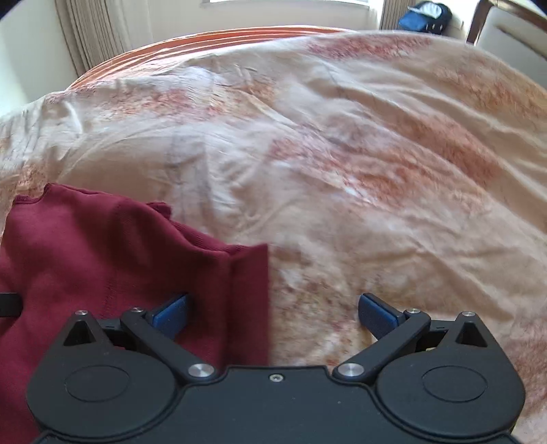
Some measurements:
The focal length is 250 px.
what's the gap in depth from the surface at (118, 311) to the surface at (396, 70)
roughly 0.194 m
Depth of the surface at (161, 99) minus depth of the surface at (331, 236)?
roughly 0.103 m
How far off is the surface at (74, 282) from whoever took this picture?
roughly 0.127 m
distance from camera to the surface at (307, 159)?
roughly 0.213 m
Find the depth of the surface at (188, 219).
roughly 0.182 m
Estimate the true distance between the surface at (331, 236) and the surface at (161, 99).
roughly 0.275 m
